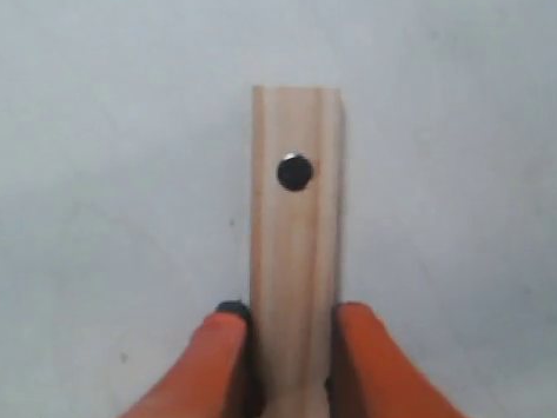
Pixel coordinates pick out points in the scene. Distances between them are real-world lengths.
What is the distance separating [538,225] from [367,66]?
51 mm

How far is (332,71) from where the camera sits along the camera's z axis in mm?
122

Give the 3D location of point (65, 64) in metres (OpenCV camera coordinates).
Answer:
(-0.045, -0.030, 0.123)

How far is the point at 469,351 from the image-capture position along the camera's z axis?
5.15 inches

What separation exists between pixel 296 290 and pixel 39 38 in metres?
0.075

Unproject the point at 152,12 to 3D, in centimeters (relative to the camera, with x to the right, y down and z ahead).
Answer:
(-2.6, -4.1, 12.1)

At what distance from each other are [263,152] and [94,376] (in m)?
0.065

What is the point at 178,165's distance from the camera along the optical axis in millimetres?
126

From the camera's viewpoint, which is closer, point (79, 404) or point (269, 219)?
point (269, 219)

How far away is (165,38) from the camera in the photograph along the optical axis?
122 millimetres

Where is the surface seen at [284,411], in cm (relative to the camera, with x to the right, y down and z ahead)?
(0.1, 4.0, 11.7)

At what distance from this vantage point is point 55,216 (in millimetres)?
128

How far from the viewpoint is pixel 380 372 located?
0.085 meters

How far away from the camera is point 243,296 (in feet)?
0.423

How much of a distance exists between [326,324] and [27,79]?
0.263 ft

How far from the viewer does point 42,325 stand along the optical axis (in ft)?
0.432

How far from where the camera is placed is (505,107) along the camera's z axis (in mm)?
123

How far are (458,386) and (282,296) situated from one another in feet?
0.161

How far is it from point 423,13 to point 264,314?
7.0 cm
